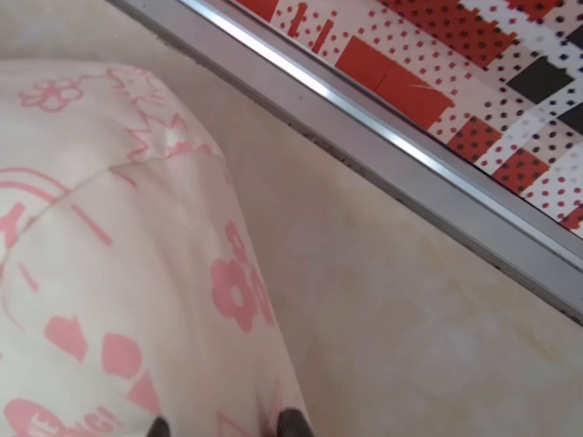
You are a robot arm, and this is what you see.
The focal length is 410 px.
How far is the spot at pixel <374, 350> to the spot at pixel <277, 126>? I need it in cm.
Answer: The direct distance between the spot at pixel <374, 350> and the spot at pixel <277, 126> works out to 10.8 centimeters.
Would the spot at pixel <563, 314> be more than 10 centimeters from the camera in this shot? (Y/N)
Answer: Y
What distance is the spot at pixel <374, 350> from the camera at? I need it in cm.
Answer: From where the picture was taken, the spot at pixel <374, 350> is about 18.8 centimeters away.
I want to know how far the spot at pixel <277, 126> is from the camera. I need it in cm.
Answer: The estimated depth of the spot at pixel <277, 126> from the camera is 20.9 centimeters.
